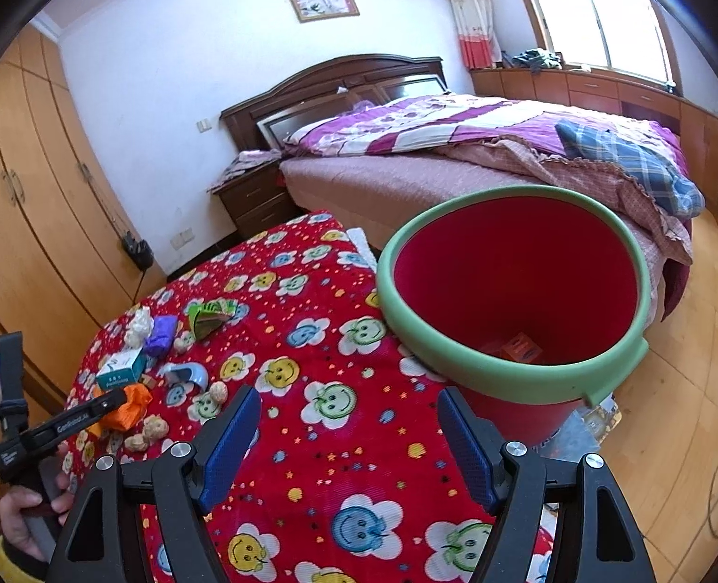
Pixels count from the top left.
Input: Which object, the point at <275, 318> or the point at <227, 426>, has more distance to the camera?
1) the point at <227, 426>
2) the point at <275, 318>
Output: 2
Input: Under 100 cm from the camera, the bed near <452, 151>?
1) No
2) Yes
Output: 2
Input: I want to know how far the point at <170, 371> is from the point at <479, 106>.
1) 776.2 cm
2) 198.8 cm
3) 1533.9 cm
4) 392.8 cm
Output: 2
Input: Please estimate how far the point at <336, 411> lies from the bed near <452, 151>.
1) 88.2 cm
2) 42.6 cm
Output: 1
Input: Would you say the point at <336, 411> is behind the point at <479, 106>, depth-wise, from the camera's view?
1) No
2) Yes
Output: 1
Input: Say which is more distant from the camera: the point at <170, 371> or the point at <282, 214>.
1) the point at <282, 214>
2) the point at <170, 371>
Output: 1
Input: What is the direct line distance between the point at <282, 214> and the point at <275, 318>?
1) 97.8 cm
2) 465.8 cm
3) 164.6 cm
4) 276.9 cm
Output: 3
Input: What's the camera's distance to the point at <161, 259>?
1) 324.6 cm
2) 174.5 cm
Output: 2
